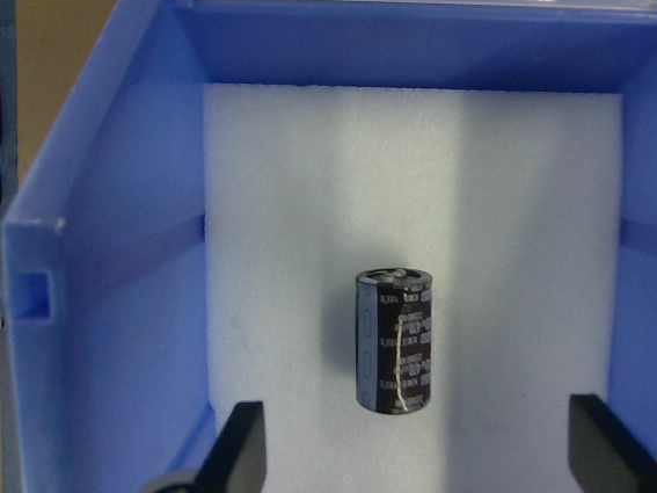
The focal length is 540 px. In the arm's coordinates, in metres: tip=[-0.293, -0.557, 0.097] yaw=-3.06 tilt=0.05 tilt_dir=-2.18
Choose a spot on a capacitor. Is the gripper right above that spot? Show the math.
Capacitor: pixel (392, 296)
Spot straight below the gripper: (402, 365)
Offset right in the picture ≈ -0.003 m
Offset up in the picture ≈ 0.027 m
Picture right, in the arm's axes = (cos(yaw), sin(yaw)) = (cos(-3.06), sin(-3.06)) = (-0.997, -0.082)
Picture up, in the arm's axes = (-sin(yaw), cos(yaw)) = (0.082, -0.997)
Move = offset right · picture right + offset up · picture up = -0.003 · (-0.997, -0.082) + 0.027 · (0.082, -0.997) = (0.005, -0.027) m
Goal = tip + move = (-0.293, -0.557) + (0.005, -0.027) = (-0.288, -0.584) m
Distance to move = √(0.005² + (-0.027)²) = 0.027 m
Lined up (within 0.02 m)? 0.027 ≥ 0.02, so no
